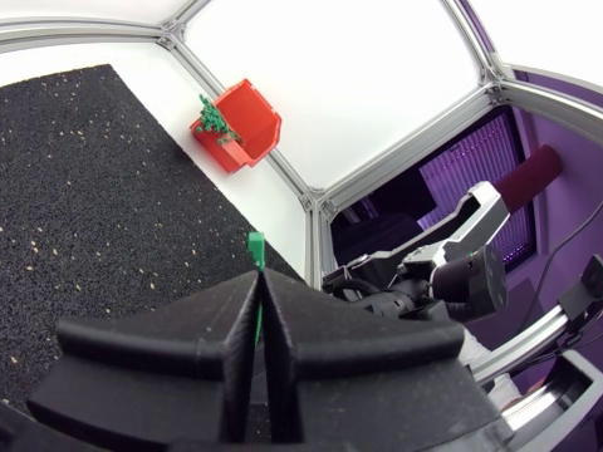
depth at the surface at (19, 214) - 16cm.
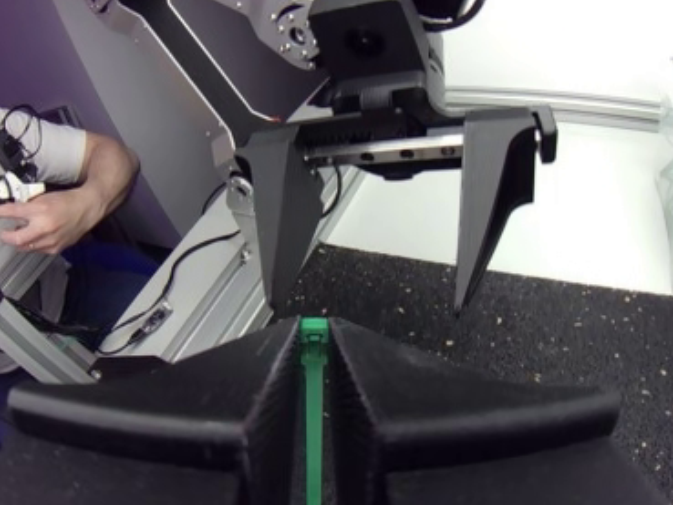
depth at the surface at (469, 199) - 15cm.
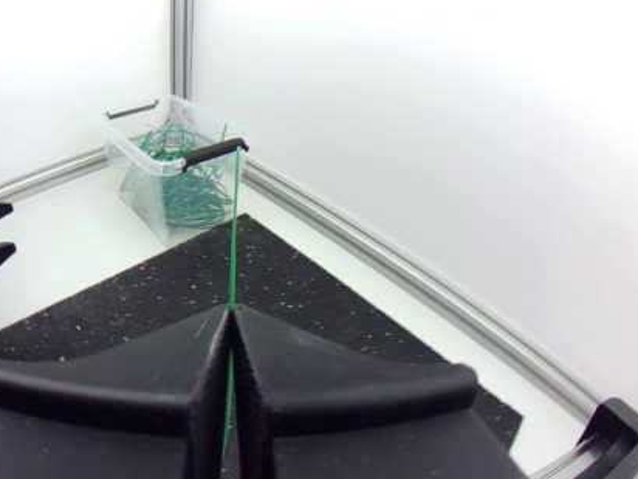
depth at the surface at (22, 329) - 34cm.
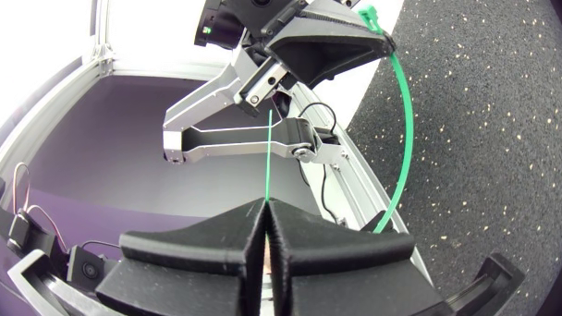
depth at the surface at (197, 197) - 138cm.
